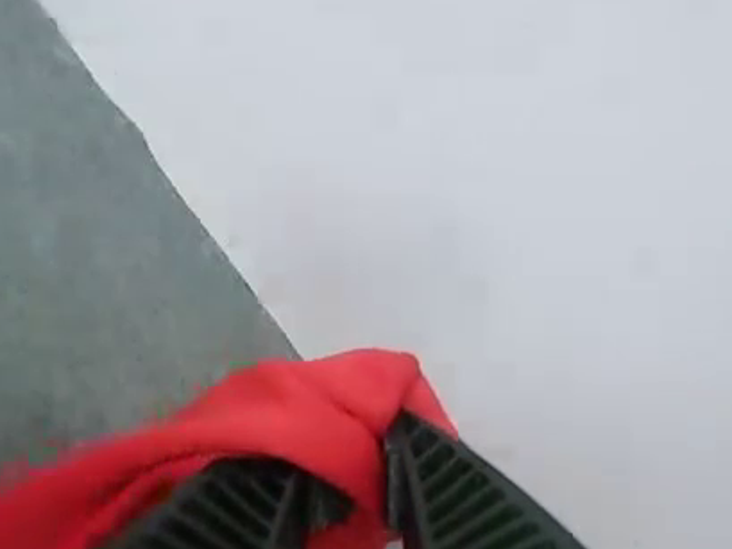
In this image, the depth of point [373, 270] is roughly 53 cm.
From the look of it, point [17, 308] is 44 cm from the camera.
The distance of point [17, 308] from point [104, 220] is about 9 cm.
The distance separating point [580, 315] and point [373, 270] is roughly 14 cm.
Seen from the camera, point [299, 233] lies at a depth of 54 cm.
Point [580, 315] lies at roughly 49 cm from the camera.
